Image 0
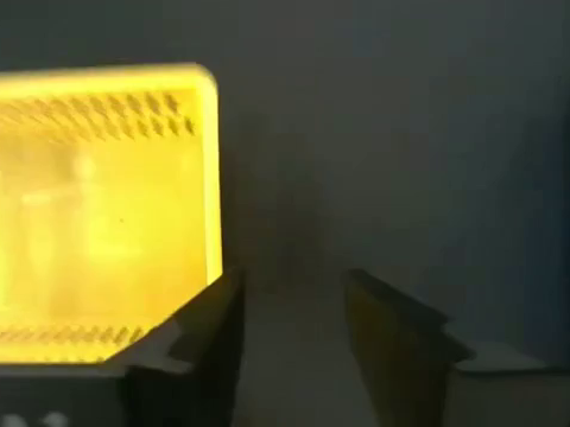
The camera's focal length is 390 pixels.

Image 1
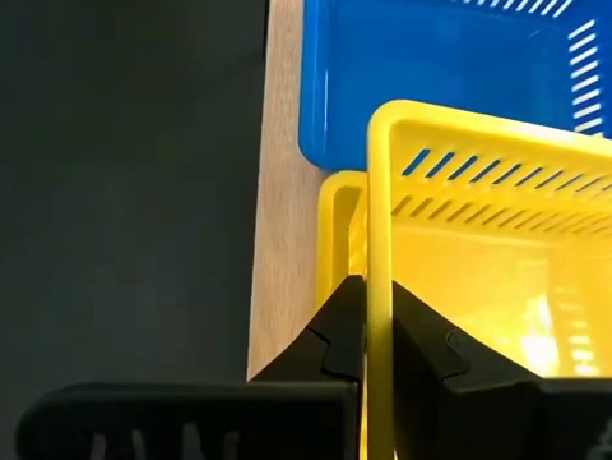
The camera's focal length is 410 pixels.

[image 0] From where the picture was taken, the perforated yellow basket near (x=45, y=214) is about 18.5 cm away.
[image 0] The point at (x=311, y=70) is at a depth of 18.3 cm.
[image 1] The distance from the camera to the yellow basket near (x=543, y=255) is 17.1 cm.
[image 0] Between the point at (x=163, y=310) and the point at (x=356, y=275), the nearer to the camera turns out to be the point at (x=356, y=275).
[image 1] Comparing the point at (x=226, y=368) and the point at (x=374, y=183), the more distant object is the point at (x=226, y=368).
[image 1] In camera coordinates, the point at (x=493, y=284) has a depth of 16.6 cm.
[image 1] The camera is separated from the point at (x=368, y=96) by 20.7 cm.
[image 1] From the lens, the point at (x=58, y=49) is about 32.5 cm away.
